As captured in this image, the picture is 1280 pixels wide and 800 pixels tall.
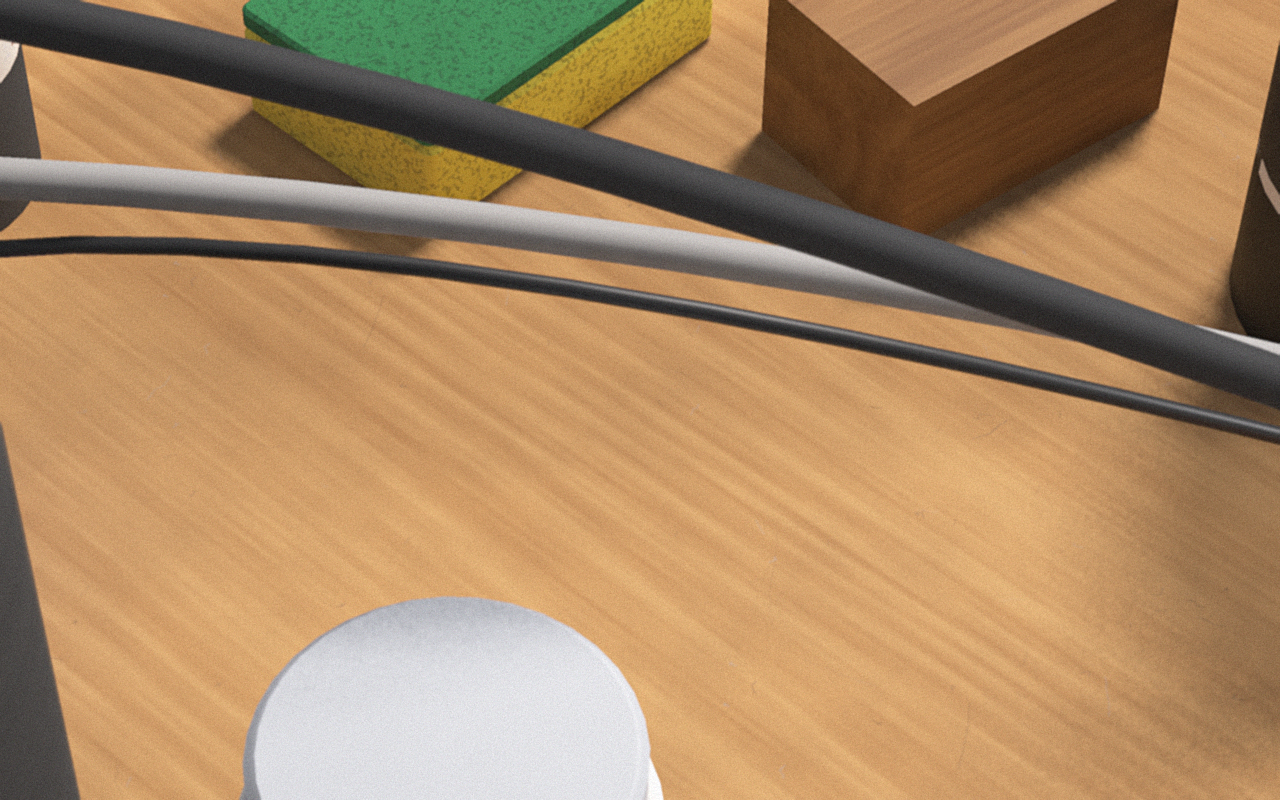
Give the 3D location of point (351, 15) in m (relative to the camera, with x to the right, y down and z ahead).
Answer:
(-0.067, -0.090, 0.720)

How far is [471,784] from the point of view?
47.0cm

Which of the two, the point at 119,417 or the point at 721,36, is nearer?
the point at 119,417

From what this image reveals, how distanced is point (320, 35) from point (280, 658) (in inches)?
6.29

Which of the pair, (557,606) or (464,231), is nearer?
(464,231)

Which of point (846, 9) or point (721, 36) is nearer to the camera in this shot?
point (846, 9)

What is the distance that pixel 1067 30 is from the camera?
0.704 metres

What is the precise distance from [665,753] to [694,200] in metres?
0.181

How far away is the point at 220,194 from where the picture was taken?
0.516 meters

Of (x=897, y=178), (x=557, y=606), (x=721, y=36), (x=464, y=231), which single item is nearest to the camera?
(x=464, y=231)

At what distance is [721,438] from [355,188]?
0.176 m

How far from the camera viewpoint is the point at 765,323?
504mm

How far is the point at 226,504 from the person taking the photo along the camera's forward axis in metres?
0.662

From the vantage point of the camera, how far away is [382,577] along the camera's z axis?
64.9 cm

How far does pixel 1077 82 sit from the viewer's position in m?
0.720

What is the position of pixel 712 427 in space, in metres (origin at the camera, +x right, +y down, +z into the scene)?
(0.016, 0.006, 0.679)

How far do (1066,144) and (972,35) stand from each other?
4.9 centimetres

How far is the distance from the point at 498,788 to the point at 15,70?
0.292m

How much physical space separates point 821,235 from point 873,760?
17.7 centimetres

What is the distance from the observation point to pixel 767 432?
67.8cm

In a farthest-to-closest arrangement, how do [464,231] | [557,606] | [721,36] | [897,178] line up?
[721,36]
[897,178]
[557,606]
[464,231]

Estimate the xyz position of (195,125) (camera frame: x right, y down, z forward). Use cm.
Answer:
(-10.7, -6.6, 74.3)

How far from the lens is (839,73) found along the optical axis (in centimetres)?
70.3
